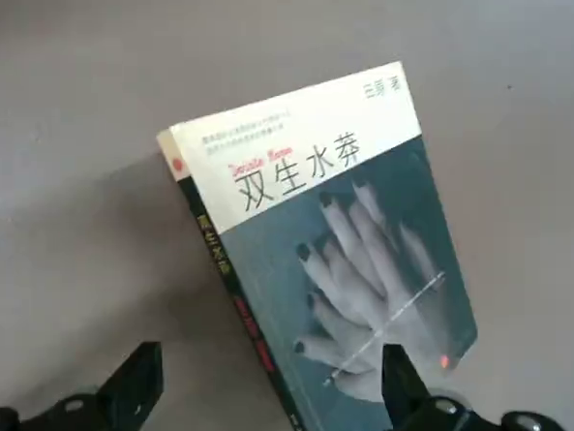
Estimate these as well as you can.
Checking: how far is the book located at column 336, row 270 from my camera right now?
The depth is 8.0 inches.
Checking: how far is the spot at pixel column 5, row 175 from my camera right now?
The depth is 6.4 inches.
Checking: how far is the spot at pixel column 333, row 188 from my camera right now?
The depth is 8.2 inches.
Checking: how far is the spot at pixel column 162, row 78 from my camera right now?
The depth is 7.6 inches.
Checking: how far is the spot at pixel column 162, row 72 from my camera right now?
The depth is 7.6 inches.
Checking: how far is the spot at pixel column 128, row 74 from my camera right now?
The depth is 7.3 inches.
